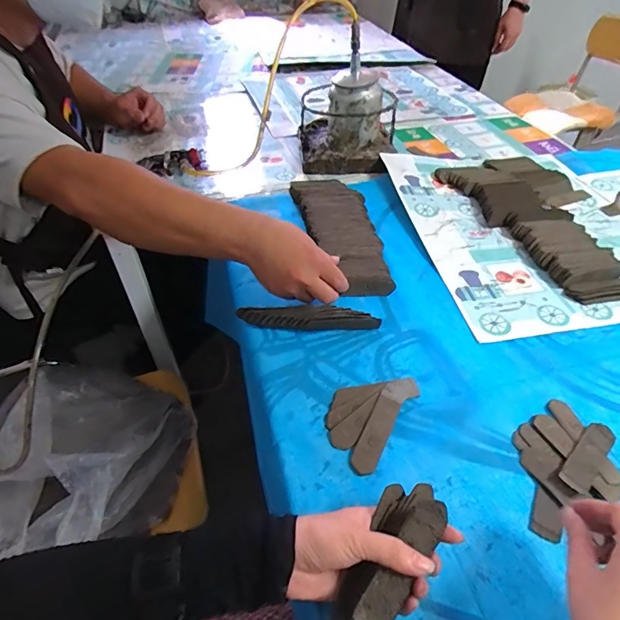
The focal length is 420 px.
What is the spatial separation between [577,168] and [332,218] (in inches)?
20.94

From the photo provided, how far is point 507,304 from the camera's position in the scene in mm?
575

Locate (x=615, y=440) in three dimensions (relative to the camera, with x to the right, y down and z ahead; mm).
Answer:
(315, 134, 429)

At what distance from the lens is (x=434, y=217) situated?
703mm

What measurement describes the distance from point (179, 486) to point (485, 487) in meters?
0.544

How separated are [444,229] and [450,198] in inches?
3.88

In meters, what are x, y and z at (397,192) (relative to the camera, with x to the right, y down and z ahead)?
(0.155, -0.208, 0.747)

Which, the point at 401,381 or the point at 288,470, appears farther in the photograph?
the point at 401,381

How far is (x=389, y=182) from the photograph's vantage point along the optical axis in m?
0.779

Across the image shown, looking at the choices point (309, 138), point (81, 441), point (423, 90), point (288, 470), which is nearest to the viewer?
point (288, 470)

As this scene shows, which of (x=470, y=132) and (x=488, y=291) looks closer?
(x=488, y=291)

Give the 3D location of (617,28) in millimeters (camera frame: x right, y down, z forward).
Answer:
(1260, -1152, 1740)

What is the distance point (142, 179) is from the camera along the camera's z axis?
0.497 m

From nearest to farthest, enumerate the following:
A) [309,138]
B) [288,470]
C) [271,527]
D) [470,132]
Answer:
1. [271,527]
2. [288,470]
3. [309,138]
4. [470,132]

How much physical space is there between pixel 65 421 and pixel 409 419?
63.0cm

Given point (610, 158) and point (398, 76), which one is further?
point (398, 76)

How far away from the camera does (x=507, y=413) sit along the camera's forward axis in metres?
0.454

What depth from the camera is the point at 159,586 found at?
0.973ft

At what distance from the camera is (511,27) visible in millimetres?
1395

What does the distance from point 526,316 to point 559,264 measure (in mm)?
101

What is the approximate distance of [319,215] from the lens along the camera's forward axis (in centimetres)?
66.9

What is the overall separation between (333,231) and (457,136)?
502mm

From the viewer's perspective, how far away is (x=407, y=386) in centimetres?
47.7
